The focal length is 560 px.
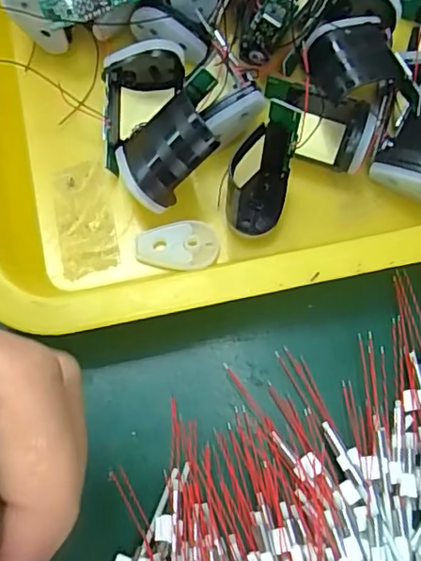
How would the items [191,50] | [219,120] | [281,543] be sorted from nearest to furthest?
[281,543], [219,120], [191,50]

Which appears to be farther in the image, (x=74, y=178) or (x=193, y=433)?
(x=74, y=178)

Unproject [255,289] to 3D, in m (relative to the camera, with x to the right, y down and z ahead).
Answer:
(0.017, 0.004, 0.209)

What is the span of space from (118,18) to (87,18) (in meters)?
0.01

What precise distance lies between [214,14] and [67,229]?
4.83 inches

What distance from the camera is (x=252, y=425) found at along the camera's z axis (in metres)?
0.22

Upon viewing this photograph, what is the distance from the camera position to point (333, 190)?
0.829 feet

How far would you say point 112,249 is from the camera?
244 millimetres

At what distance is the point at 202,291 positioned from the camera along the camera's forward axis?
0.682ft

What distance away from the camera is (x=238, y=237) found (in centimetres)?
24.2

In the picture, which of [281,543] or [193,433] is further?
[193,433]

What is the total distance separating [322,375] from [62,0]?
19.2cm

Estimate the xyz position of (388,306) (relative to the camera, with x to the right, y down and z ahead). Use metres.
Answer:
(0.076, 0.011, 0.236)

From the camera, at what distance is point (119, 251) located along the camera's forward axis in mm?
244

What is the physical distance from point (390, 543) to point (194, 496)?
7.4cm

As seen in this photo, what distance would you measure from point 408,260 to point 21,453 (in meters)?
0.16

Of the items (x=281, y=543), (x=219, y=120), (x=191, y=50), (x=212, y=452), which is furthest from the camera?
(x=191, y=50)

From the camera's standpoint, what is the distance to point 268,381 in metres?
0.23

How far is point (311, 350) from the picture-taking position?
0.23 m

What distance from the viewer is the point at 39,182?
0.831 feet

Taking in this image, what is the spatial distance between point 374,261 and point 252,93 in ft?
0.28

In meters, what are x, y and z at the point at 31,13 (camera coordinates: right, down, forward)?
(-0.077, -0.115, 0.253)
